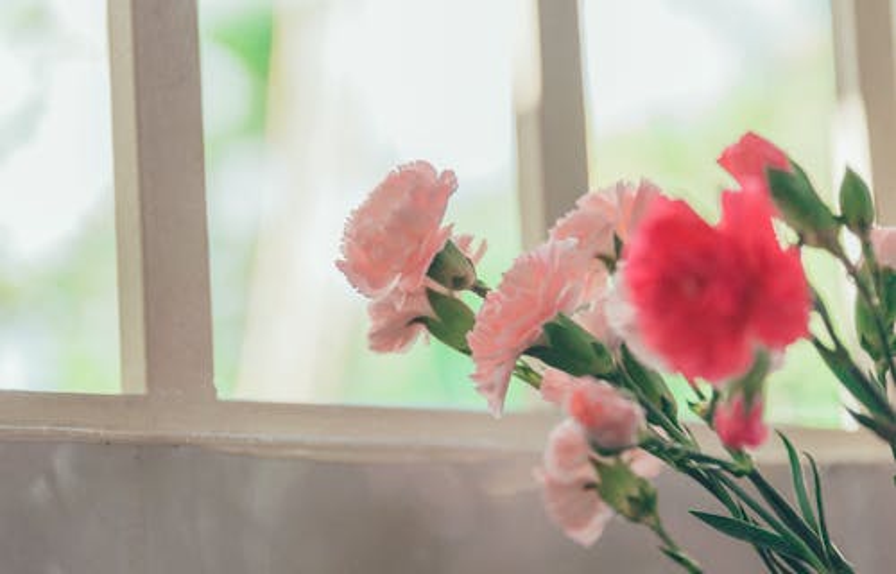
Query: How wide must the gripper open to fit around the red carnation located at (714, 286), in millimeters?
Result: about 48 millimeters
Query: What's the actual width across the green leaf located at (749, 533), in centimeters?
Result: about 0.5 centimeters
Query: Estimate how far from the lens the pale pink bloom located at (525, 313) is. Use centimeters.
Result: about 77.5 centimeters
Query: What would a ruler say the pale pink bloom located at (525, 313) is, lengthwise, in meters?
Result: about 0.050 meters
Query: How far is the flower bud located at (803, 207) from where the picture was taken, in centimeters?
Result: about 74.9 centimeters
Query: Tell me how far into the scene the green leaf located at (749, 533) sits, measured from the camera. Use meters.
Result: about 0.806 meters
